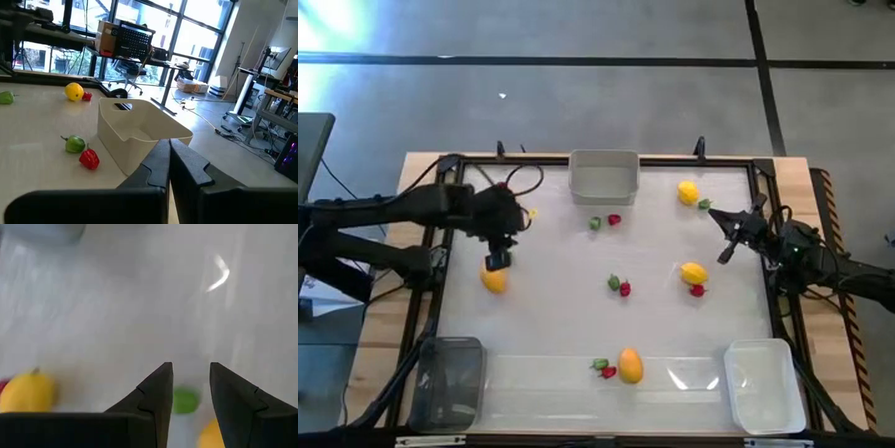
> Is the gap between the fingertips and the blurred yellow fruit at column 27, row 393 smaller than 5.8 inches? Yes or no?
No
